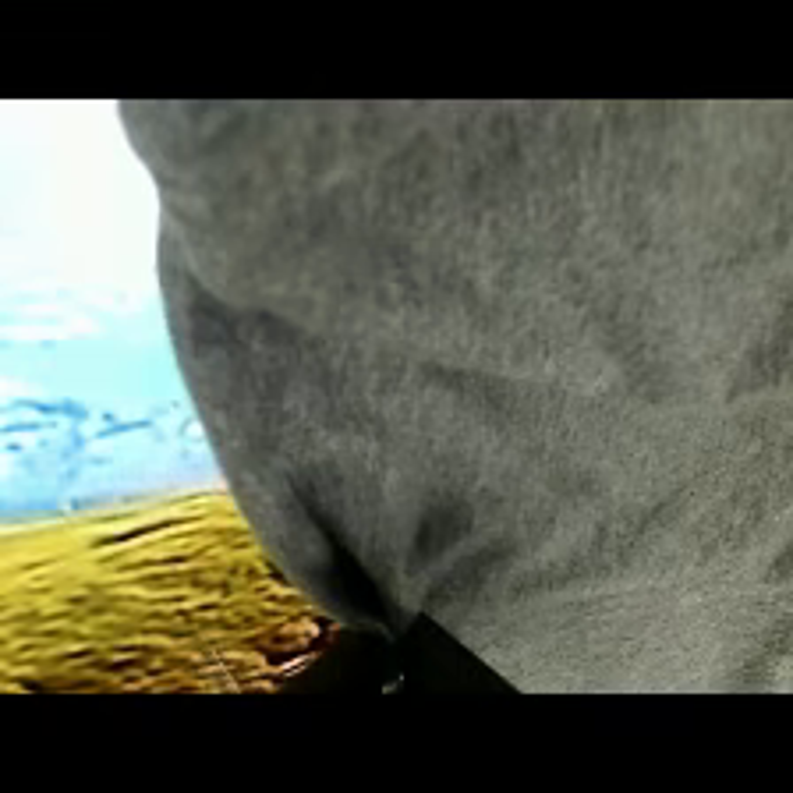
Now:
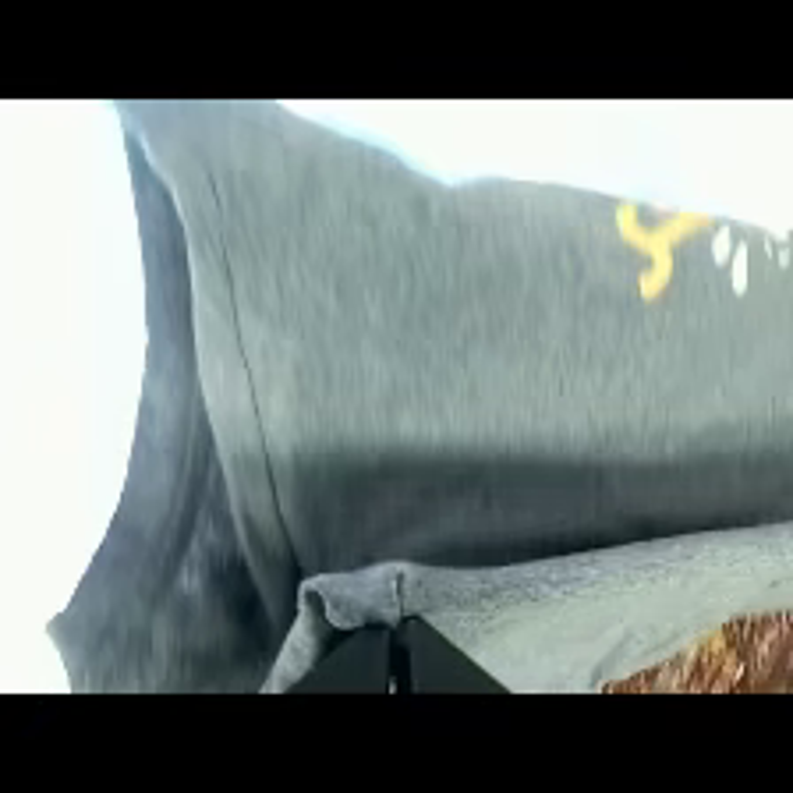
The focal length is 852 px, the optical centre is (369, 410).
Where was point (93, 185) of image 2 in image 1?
out of view
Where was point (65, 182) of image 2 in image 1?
out of view
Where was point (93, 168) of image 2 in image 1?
out of view
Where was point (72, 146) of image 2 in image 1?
out of view
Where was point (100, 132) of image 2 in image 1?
out of view
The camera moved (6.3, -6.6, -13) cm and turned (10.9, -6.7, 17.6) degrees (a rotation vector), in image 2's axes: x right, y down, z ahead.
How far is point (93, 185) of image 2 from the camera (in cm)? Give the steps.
In image 1: out of view, so can't triangulate
Estimated depth: about 23.9 cm
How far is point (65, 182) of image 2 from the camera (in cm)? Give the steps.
In image 1: out of view, so can't triangulate
Estimated depth: about 23.5 cm
